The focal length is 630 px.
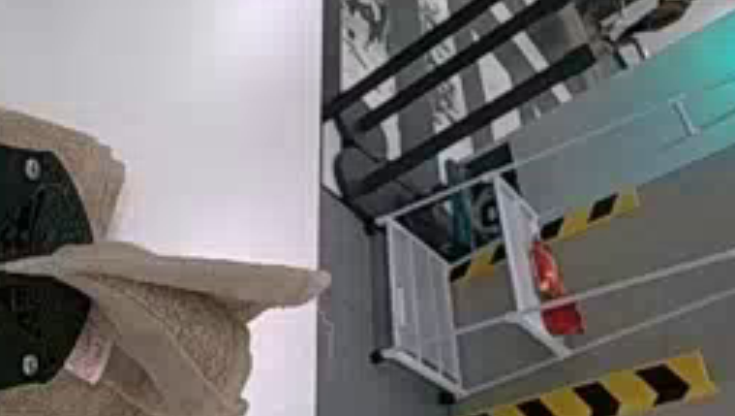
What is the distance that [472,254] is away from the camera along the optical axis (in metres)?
2.469

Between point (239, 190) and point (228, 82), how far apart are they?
0.332 ft

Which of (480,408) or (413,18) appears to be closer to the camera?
(480,408)

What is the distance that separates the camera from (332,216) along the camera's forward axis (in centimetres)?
214.5

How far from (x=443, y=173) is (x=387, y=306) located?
97.8 cm

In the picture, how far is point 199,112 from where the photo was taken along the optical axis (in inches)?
18.21

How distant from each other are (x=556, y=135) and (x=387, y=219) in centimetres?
77.5

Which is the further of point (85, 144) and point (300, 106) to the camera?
point (300, 106)

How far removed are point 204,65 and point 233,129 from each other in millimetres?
56

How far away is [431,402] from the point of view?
2.130m

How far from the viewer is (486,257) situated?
7.948 ft

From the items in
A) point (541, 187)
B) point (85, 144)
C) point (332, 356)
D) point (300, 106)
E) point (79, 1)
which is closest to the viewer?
point (85, 144)

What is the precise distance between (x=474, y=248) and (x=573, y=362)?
25.84 inches

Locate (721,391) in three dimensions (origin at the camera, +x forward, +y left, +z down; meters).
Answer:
(1.786, -0.968, 0.506)

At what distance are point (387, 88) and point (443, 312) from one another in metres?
1.180

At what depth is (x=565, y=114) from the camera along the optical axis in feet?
8.437

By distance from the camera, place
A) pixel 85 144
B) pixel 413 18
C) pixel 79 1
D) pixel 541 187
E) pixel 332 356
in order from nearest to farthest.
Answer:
pixel 85 144 → pixel 79 1 → pixel 332 356 → pixel 541 187 → pixel 413 18

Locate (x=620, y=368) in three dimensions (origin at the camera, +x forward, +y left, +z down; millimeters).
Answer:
(1899, -739, 474)

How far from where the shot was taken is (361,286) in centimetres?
210.2

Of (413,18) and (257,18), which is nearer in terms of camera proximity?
(257,18)

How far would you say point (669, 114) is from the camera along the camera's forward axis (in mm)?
2248

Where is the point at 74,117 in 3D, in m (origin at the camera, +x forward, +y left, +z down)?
(0.369, 0.177, -0.054)

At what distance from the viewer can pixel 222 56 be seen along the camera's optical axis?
516 millimetres
